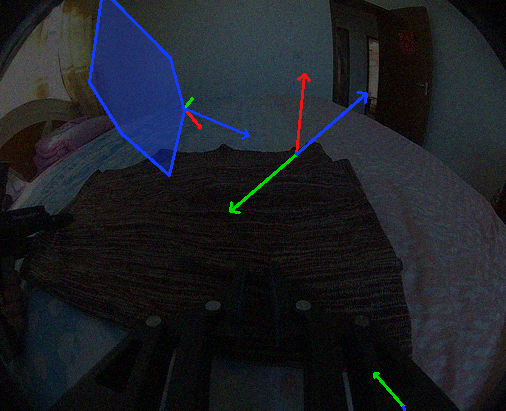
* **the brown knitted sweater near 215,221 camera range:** 15.4 cm
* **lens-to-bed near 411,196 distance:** 17.9 cm
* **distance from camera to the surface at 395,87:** 148.2 cm
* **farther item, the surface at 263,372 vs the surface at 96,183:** the surface at 96,183
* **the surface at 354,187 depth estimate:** 16.6 cm
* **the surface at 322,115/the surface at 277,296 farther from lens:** the surface at 322,115
